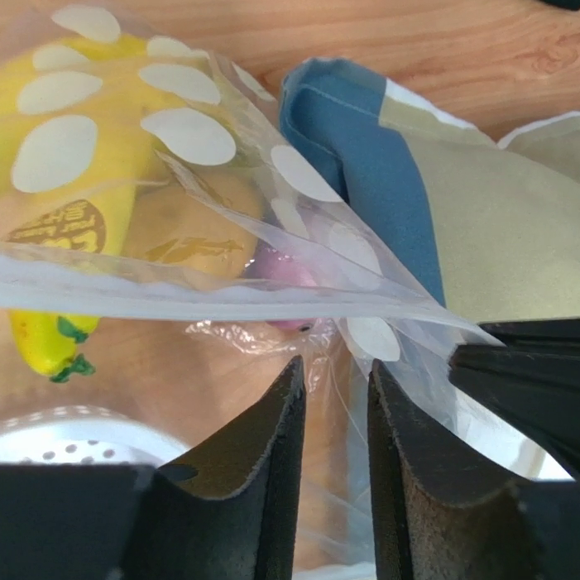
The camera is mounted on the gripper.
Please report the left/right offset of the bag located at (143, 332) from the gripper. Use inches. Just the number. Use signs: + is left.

4.6

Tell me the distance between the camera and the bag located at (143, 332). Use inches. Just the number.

12.5

